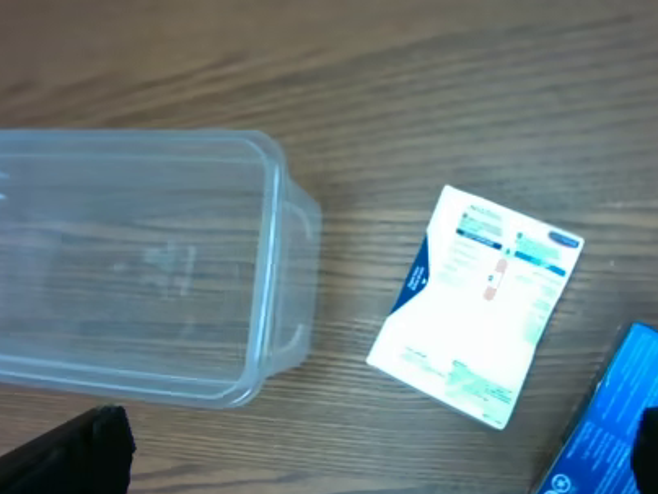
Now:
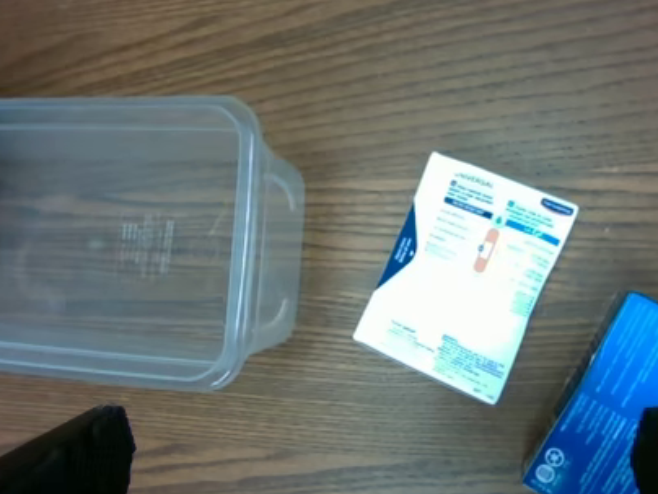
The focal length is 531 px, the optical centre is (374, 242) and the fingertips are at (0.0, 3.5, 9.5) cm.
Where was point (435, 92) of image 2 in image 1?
[448, 129]
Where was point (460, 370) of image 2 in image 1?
[470, 396]
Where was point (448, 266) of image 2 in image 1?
[459, 294]
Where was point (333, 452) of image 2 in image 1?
[343, 475]
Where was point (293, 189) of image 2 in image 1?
[311, 219]
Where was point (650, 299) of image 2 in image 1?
[654, 329]
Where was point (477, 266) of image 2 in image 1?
[486, 295]
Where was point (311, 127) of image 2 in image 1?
[329, 160]
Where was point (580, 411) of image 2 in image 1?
[586, 438]
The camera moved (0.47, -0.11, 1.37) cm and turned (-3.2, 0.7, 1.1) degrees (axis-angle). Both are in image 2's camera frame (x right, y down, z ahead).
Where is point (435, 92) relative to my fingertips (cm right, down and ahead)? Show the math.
In image 1: (448, 129)
Lens distortion: small
With the camera's turn undone = (448, 129) rotated by (3.2, -0.7, -1.1) degrees = (440, 96)
Shift in x = 440 − 435 = 5 px, too small to triangulate
Depth ≈ 32.0 cm
Right of the camera = (x − centre x) × depth / focal length = (435 − 374) × 32.0 / 531 = 3.7 cm
Down from the camera = (y − centre y) × depth / focal length = (92 − 242) × 32.0 / 531 = -9.0 cm
From the fingertips = (right, down, depth) − fingertips = (3.7, -9.0, 32.0) − (0.0, 3.5, 9.5) = (3.7, -12.5, 22.5) cm
Is that point where the fingertips would close? no
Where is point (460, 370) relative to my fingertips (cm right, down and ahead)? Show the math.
In image 1: (470, 396)
Lens distortion: small
With the camera's turn undone = (470, 396) rotated by (3.2, -0.7, -1.1) degrees = (465, 362)
Shift in y = 362 − 370 = -8 px, too small to triangulate
Depth ≈ 26.3 cm
Right of the camera = (x − centre x) × depth / focal length = (460 − 374) × 26.3 / 531 = 4.3 cm
Down from the camera = (y − centre y) × depth / focal length = (370 − 242) × 26.3 / 531 = 6.3 cm
From the fingertips = (right, down, depth) − fingertips = (4.3, 6.3, 26.3) − (0.0, 3.5, 9.5) = (4.3, 2.8, 16.8) cm
Is that point where the fingertips would close? no
